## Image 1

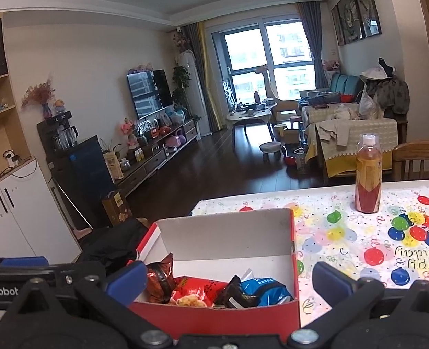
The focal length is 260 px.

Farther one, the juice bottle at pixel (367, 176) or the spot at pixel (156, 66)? The spot at pixel (156, 66)
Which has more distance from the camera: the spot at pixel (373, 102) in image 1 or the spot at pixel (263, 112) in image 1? The spot at pixel (263, 112) in image 1
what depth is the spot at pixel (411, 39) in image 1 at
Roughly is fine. 143 cm
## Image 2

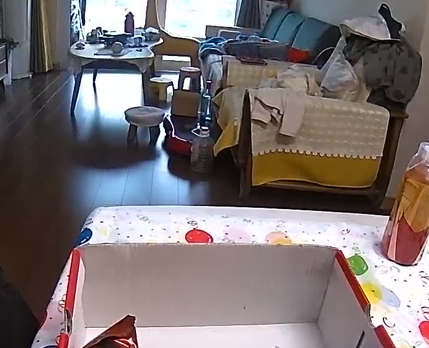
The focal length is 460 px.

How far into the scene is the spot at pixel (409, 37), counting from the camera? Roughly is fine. 226 cm
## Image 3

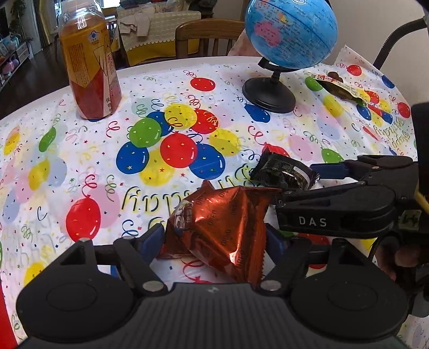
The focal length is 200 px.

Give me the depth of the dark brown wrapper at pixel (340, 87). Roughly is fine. 35 cm
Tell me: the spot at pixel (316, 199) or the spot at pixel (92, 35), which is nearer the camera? The spot at pixel (316, 199)
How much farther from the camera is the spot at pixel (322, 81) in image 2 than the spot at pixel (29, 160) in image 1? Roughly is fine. 93 cm
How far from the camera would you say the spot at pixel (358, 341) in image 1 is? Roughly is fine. 4 cm
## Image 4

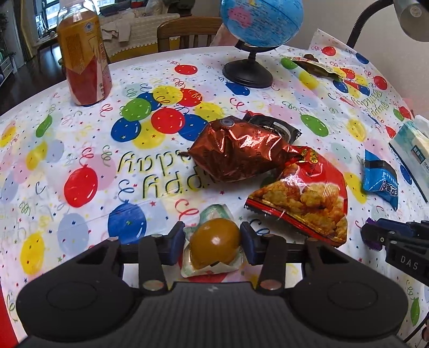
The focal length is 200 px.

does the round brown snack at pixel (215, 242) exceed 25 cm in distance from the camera No
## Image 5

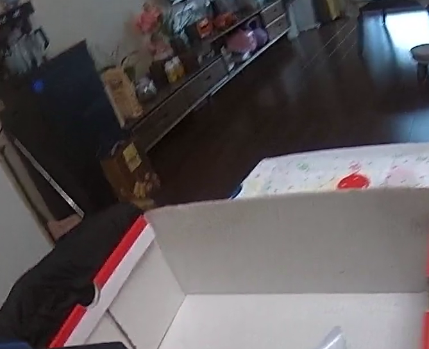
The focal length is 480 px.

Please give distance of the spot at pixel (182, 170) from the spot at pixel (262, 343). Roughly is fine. 229 cm
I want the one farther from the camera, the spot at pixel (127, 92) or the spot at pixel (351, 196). The spot at pixel (127, 92)
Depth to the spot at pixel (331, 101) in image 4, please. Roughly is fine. 31 cm
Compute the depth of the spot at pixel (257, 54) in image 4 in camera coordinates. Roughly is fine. 40 cm
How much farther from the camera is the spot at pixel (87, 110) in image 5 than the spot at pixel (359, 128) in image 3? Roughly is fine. 207 cm
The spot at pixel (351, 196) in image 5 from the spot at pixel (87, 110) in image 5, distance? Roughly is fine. 215 cm
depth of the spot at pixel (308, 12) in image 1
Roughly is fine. 382 cm
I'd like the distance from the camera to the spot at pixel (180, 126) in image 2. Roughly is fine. 304 cm
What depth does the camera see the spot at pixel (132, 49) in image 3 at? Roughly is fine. 134 cm
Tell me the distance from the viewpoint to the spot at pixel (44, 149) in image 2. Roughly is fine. 282 cm
